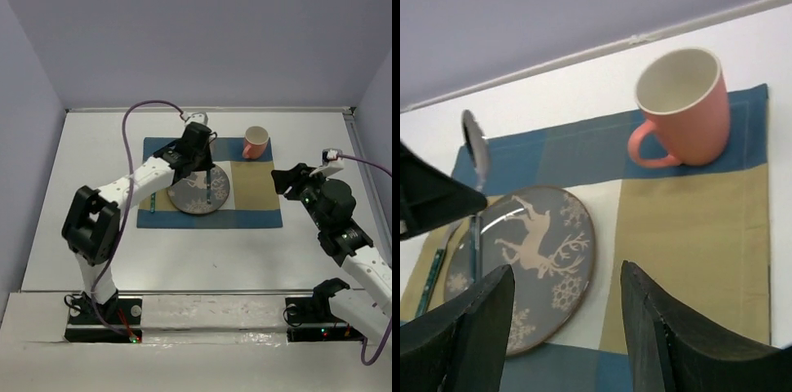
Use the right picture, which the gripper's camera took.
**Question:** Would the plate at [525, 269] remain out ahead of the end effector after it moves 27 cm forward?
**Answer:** no

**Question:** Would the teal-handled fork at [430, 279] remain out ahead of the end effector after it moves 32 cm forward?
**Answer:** no

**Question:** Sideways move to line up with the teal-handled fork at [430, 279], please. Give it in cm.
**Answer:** 20.0 cm left

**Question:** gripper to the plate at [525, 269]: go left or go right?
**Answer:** left

